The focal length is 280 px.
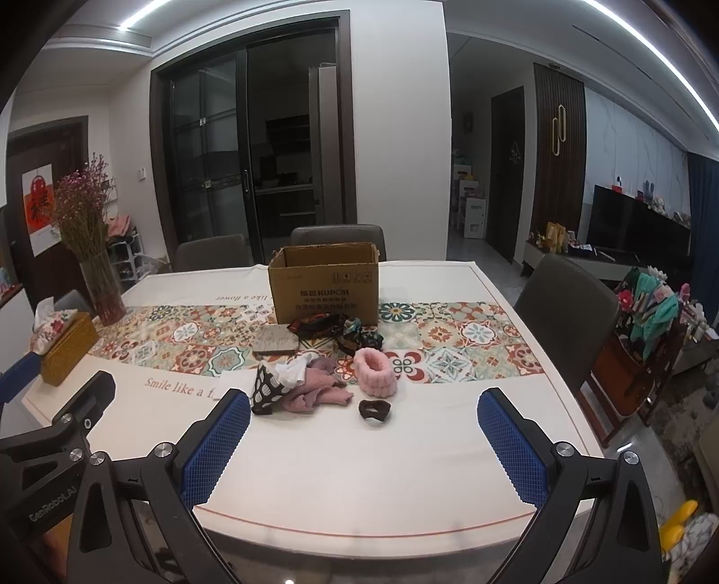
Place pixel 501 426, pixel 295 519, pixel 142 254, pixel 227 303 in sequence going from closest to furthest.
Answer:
pixel 501 426
pixel 295 519
pixel 227 303
pixel 142 254

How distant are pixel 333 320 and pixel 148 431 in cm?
41.9

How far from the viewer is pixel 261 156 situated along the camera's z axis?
3.31 meters

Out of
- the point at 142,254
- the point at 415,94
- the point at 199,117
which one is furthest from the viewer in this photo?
the point at 142,254

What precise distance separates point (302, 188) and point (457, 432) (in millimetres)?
3531

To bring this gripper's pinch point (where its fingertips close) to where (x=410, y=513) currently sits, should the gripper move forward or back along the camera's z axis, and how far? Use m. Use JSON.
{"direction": "forward", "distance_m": 0.139}

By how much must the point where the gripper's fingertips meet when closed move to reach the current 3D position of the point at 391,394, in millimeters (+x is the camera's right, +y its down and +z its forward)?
(44, 102, 310)

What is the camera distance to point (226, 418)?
3.43 inches

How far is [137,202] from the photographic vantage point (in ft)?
5.13

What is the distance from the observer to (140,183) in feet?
4.88

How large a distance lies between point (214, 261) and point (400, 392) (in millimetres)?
949

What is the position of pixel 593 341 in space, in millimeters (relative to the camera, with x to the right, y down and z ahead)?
(533, 73, 478)

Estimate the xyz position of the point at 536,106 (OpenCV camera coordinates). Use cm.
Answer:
(163.2, -192.1, 169.3)

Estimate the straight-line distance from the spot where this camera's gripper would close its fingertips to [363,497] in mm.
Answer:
258

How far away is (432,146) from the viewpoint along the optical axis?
142.2cm

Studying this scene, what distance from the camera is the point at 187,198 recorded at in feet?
5.62

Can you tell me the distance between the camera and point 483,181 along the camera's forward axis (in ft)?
11.11

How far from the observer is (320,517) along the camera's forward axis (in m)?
0.27

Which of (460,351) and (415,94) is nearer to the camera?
(460,351)

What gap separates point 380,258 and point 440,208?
0.87 meters

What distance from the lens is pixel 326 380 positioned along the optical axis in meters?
0.45

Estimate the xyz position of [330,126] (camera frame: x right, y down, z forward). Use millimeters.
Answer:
(-224, -1207, 1536)

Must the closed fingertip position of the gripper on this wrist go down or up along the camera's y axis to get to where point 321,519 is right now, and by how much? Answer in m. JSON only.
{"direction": "down", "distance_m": 0.219}

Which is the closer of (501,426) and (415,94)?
(501,426)

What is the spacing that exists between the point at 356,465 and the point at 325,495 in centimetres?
6.2

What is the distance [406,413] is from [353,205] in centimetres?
148.3

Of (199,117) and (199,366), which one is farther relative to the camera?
(199,117)
